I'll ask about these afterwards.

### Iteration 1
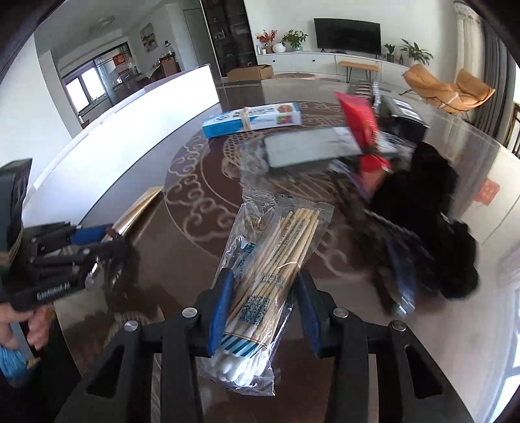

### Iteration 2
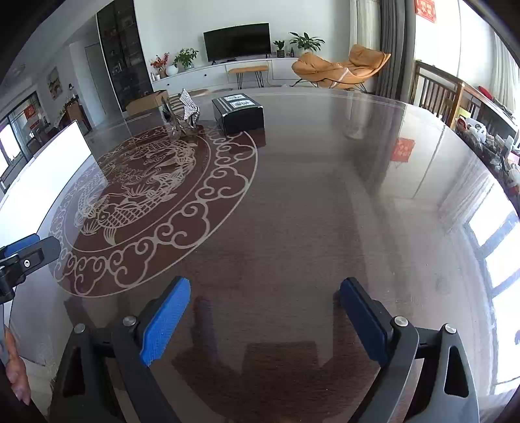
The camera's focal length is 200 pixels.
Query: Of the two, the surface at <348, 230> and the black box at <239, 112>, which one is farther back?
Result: The black box at <239, 112>.
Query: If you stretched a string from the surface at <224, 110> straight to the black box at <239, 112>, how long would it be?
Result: The distance is about 0.025 meters.
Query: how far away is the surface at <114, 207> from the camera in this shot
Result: I'd estimate 0.196 meters.
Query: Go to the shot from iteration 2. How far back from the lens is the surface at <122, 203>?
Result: 0.199 meters, roughly.
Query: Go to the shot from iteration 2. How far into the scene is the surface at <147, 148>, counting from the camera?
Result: I'd say 0.284 meters.
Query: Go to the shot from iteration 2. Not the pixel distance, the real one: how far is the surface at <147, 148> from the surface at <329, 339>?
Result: approx 0.360 meters
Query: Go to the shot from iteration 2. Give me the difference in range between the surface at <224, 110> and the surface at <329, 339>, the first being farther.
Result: Depth difference is 0.146 meters.
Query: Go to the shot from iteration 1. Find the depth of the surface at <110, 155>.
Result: The depth is 0.234 meters.
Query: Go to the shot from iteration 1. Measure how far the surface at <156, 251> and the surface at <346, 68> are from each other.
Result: I'd say 2.775 meters.
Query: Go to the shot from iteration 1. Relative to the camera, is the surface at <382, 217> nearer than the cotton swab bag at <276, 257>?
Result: No
